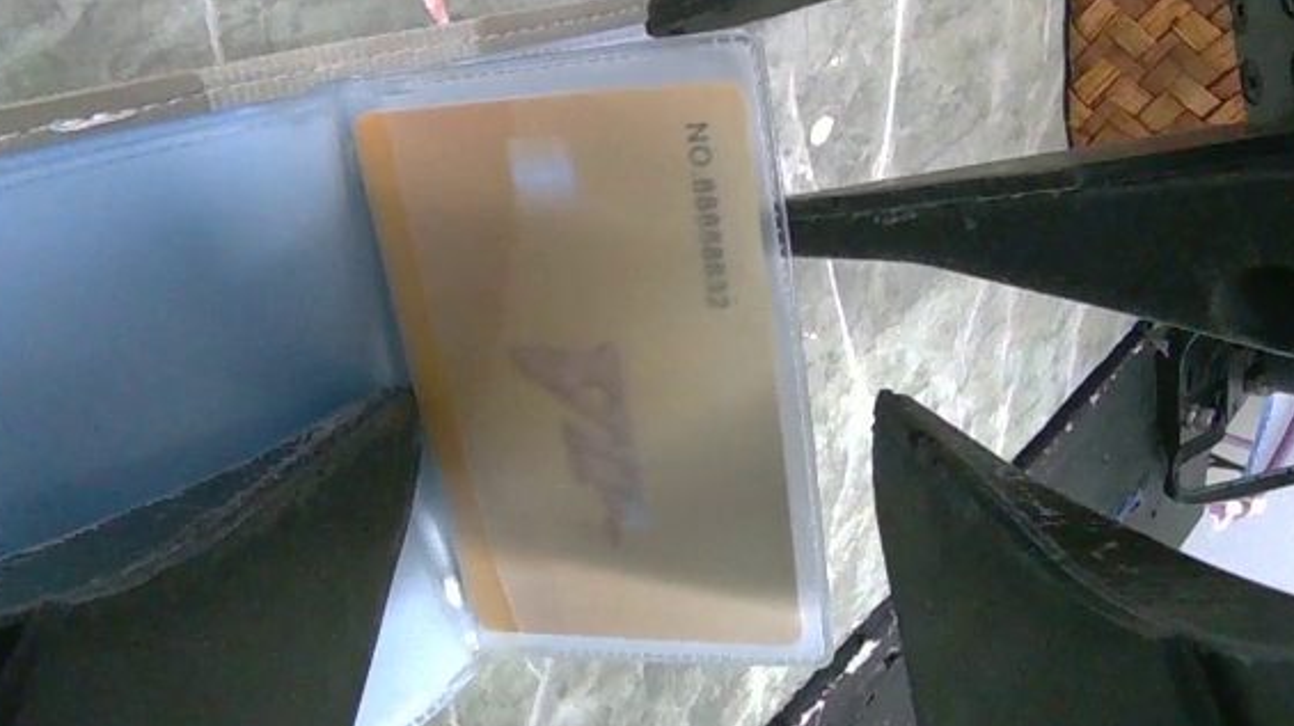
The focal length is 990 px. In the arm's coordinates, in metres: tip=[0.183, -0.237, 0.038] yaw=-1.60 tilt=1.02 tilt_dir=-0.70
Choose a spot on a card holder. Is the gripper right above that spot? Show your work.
Card holder: pixel (99, 310)
Spot straight below the gripper: (637, 408)
Offset right in the image ≈ -0.066 m
Offset up in the image ≈ 0.019 m
Image right, in the arm's axes = (cos(yaw), sin(yaw)) = (cos(-1.60), sin(-1.60)) = (-0.029, -1.000)
Image up, in the arm's axes = (-sin(yaw), cos(yaw)) = (1.000, -0.029)
Move = offset right × image right + offset up × image up = -0.066 × (-0.029, -1.000) + 0.019 × (1.000, -0.029) = (0.021, 0.065) m
Goal = tip + move = (0.183, -0.237) + (0.021, 0.065) = (0.204, -0.172) m
Length of the move = √(0.021² + 0.065²) = 0.068 m
Lined up (within 0.02 m)? 0.068 ≥ 0.02, so no
